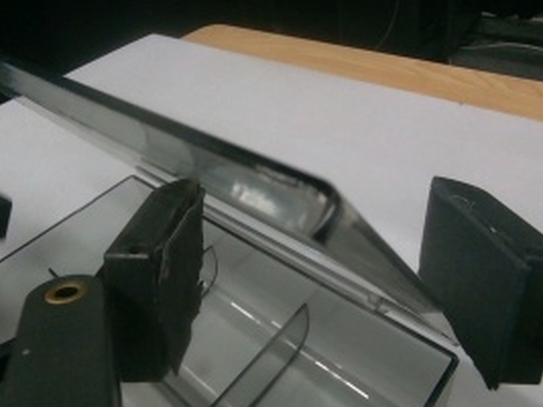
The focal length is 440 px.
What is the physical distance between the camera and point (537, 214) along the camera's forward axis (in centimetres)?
23.5

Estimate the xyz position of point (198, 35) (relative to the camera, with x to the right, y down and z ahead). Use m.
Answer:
(-0.098, -0.225, 0.584)

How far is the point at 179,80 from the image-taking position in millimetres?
435

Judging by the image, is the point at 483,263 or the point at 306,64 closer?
the point at 483,263

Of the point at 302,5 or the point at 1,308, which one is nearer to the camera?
the point at 1,308

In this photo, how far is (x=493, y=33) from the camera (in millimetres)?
1806

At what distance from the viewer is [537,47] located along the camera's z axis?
1665mm

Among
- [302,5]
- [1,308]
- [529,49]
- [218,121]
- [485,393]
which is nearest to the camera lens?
[485,393]

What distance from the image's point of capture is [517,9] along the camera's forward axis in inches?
72.93

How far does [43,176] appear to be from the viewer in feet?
1.106

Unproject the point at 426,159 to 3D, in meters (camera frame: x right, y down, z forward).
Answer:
(0.099, -0.028, 0.283)

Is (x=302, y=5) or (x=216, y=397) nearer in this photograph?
(x=216, y=397)

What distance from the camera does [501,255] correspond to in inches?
2.93

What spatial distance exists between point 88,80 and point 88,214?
30.6cm

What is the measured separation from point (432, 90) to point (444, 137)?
0.348ft

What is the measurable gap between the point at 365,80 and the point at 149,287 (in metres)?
0.387

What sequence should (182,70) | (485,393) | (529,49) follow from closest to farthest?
1. (485,393)
2. (182,70)
3. (529,49)

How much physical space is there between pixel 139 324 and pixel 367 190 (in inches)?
8.46

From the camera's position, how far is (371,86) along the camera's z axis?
36.8cm

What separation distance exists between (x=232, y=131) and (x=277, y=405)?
0.717 feet

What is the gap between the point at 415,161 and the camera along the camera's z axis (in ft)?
0.930

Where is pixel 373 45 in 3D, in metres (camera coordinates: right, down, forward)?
(0.347, -0.540, 1.493)

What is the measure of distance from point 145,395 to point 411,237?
15.0cm
